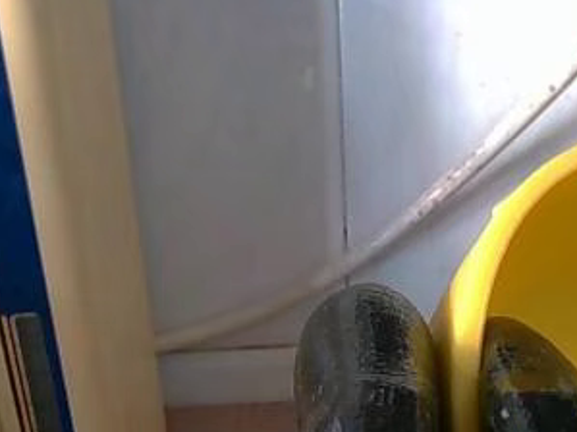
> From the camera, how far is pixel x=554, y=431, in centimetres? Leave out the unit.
6.4
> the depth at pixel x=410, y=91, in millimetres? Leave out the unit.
439
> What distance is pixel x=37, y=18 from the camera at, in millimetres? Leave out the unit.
274
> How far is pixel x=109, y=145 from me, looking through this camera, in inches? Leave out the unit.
13.6
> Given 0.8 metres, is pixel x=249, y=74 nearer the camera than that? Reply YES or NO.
YES
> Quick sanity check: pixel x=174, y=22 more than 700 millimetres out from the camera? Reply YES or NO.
NO
